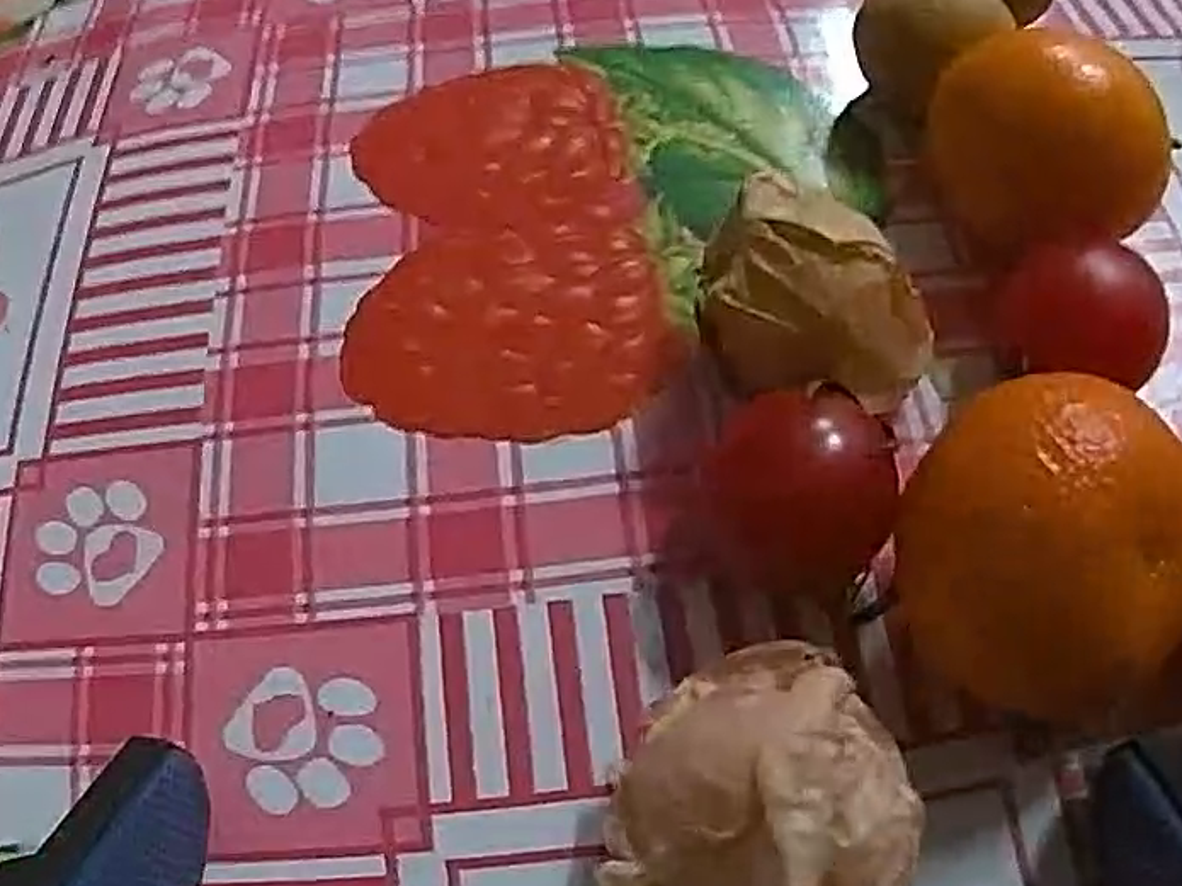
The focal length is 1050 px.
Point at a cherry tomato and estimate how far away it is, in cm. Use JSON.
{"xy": [806, 463], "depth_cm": 11.0}
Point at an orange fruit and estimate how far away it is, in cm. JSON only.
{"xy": [1053, 509], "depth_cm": 9.3}
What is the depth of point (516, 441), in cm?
13.2
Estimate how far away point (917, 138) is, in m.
0.16
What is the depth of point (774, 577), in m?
0.12
